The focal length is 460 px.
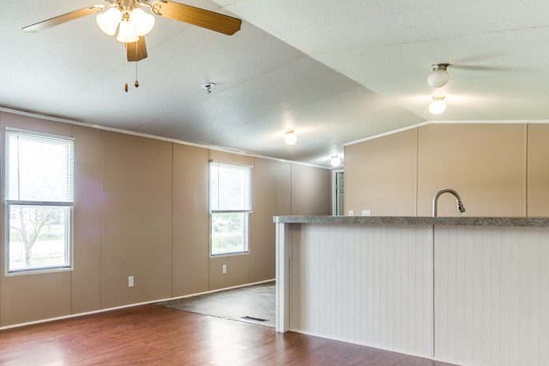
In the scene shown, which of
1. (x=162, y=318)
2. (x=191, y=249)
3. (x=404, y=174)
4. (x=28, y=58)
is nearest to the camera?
(x=28, y=58)

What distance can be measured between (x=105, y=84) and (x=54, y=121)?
105 cm

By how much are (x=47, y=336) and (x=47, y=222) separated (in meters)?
1.23

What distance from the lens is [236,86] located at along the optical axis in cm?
440

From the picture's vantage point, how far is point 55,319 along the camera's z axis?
14.1ft

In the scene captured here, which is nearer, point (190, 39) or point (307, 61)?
point (190, 39)

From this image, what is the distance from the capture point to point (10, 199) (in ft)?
12.9

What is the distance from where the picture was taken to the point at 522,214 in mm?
6823

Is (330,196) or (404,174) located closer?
(404,174)

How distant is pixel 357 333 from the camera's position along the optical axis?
4.09 m

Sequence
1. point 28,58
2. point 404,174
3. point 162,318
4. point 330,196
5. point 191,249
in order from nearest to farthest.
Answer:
point 28,58
point 162,318
point 191,249
point 404,174
point 330,196

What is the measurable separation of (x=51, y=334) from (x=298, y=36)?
3257mm

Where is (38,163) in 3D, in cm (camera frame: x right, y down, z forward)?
(-244, -21, 427)

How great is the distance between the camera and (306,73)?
14.6 feet

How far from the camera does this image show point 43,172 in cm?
430

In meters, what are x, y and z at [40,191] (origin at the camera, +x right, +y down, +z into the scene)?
(-2.42, 0.07, 4.26)

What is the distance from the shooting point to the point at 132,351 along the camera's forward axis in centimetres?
346

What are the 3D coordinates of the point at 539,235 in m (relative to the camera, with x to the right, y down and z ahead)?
(1.61, 0.37, 3.57)

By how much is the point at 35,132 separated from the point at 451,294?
3905mm

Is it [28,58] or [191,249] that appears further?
[191,249]

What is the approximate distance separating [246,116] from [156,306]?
252 cm

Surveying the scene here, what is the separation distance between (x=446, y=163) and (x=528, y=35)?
12.3ft

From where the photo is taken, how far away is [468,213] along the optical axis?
712cm
